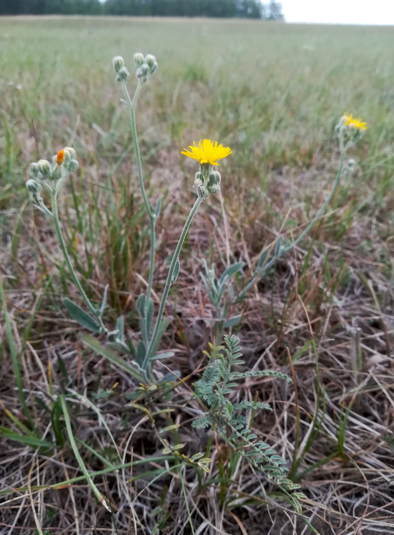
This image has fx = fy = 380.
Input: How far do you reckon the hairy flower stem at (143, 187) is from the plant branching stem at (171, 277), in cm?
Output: 6.3 centimetres.
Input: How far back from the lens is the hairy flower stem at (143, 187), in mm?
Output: 195 millimetres.
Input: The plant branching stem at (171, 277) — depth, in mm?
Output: 155 millimetres.
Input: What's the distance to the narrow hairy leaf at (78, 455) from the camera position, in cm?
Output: 14.9 centimetres.
